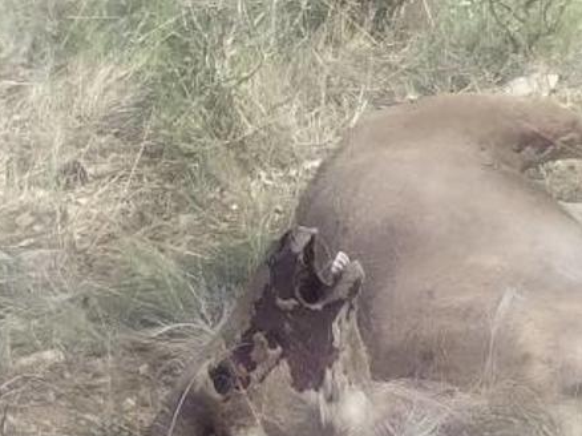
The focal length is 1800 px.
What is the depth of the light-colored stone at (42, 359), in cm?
494.5
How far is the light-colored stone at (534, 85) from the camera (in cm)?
639.1
